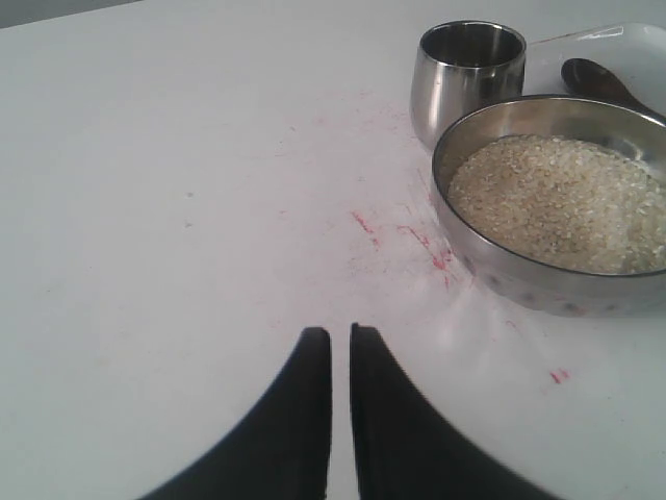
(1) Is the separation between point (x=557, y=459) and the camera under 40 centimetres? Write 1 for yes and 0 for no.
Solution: 1
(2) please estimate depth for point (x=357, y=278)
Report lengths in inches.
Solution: 15.4 inches
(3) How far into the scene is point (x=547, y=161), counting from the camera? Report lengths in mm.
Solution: 416 millimetres
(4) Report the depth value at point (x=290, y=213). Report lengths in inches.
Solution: 17.4 inches
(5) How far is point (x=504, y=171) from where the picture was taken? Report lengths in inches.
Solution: 16.3 inches
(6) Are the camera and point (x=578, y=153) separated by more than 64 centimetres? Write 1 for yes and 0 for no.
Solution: 0
